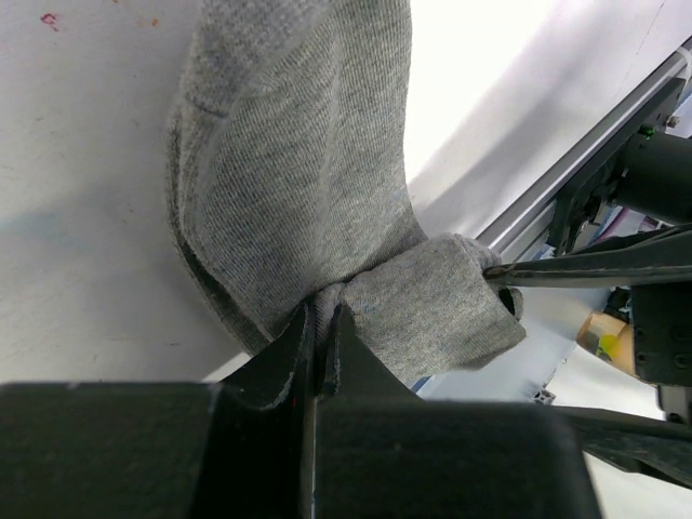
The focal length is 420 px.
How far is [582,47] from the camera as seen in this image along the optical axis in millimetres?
218

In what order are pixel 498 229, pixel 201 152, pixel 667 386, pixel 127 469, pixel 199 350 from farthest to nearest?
pixel 498 229 > pixel 667 386 > pixel 199 350 > pixel 201 152 > pixel 127 469

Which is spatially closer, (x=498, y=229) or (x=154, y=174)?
(x=154, y=174)

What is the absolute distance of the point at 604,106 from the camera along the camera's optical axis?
287mm

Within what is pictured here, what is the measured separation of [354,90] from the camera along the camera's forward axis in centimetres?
11.3

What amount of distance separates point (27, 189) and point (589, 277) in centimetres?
15.5

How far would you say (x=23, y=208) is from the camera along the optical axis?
0.081 metres

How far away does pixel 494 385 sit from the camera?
1.472ft

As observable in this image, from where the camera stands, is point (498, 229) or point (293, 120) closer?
point (293, 120)

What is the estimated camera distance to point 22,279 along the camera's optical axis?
0.285 feet

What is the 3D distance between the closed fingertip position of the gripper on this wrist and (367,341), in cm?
1.7

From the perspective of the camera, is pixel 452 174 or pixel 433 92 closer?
pixel 433 92

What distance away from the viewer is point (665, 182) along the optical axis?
1.008 ft

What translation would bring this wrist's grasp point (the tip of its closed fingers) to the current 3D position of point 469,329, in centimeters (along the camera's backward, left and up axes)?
(-0.4, -5.1, -0.7)

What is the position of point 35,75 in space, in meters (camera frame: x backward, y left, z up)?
(-0.073, 0.054, 0.033)

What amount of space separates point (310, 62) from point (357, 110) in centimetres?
2.4

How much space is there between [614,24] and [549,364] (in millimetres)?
546

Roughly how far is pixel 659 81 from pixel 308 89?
373 millimetres

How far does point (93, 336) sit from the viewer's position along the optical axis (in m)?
0.104

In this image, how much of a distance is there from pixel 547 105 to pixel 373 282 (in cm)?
15.0

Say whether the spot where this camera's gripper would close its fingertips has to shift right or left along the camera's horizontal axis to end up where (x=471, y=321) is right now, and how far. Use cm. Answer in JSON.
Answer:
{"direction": "right", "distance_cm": 5.2}

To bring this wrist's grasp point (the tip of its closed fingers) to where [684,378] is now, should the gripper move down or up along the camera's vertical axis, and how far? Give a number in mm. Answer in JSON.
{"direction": "down", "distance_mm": 26}

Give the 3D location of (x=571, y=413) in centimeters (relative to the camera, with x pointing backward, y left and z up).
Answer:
(-14.0, -7.6, -5.1)

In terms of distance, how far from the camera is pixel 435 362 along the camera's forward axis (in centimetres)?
15.8

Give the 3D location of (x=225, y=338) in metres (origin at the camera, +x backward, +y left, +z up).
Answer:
(-0.137, 0.039, -0.025)

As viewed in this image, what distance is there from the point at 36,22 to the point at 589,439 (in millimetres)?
175

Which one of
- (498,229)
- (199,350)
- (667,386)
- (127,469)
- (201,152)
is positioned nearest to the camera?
(127,469)
